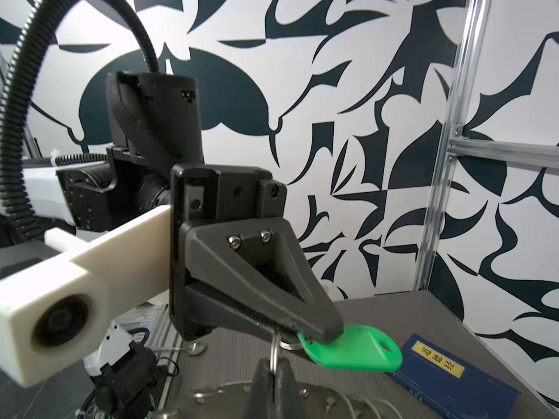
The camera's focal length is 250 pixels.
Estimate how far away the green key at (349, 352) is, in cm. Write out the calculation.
Actual span ≈ 2.0 cm
Opposite edges: (349, 370), (351, 324)
Span in the image = sqrt((351 - 349)^2 + (370 - 324)^2) = 46 px
Depth = focal length * actual span / span in the image = 250 * 2.0 / 46 = 10.9 cm
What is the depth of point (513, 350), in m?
0.547
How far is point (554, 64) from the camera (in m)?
0.441
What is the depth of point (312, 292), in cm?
12.0
